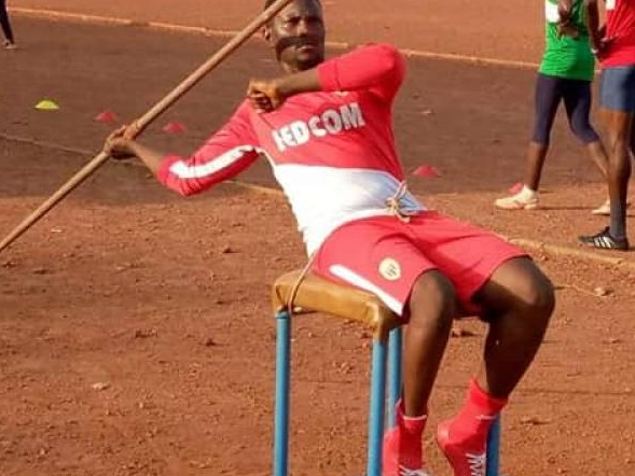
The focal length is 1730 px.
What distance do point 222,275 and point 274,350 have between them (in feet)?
4.71

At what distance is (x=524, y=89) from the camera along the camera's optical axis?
18.2 m

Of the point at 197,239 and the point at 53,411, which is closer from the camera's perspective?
the point at 53,411

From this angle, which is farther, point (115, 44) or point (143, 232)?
point (115, 44)

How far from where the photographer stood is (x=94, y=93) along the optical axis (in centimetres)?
1688

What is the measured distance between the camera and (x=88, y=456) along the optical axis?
19.3 ft

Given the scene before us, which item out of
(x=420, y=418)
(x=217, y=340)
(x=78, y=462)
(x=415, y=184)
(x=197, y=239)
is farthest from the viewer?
(x=415, y=184)

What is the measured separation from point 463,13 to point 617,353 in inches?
1013

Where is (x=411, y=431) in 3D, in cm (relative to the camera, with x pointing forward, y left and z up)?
(492, -27, -55)

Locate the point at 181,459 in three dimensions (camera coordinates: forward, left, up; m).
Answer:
(5.89, 0.46, -0.75)

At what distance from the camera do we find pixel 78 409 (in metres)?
6.41

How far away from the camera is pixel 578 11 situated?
10.3m

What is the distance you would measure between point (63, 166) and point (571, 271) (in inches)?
171

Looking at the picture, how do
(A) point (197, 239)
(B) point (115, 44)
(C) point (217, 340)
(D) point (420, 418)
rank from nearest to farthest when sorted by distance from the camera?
(D) point (420, 418), (C) point (217, 340), (A) point (197, 239), (B) point (115, 44)

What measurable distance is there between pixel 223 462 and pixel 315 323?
208 cm

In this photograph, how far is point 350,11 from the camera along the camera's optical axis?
3142 centimetres

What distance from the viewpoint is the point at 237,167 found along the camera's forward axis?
530cm

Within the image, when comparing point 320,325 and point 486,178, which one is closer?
point 320,325

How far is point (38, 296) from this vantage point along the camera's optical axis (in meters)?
8.18

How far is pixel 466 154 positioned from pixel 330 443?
7431mm

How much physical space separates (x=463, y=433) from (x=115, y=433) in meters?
1.59

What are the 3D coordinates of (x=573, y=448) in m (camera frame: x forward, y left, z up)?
(6.09, -0.90, -0.74)

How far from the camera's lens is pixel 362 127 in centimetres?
514
